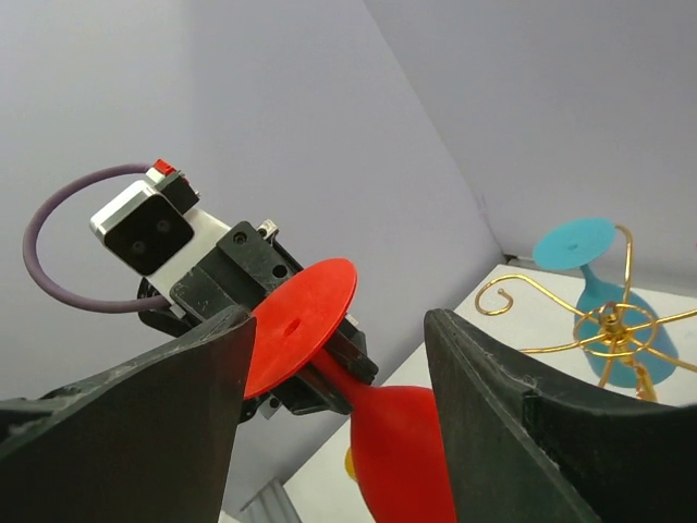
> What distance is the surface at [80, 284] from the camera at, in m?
Around 0.682 meters.
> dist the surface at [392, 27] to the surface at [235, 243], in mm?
Looks like 738 millimeters.
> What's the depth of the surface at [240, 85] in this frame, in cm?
It's 74.2 centimeters away.
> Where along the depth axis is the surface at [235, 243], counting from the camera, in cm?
Maybe 24.3 centimeters.
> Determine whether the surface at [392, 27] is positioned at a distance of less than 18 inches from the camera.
no
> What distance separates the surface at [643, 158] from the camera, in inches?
About 24.8 inches from the camera.
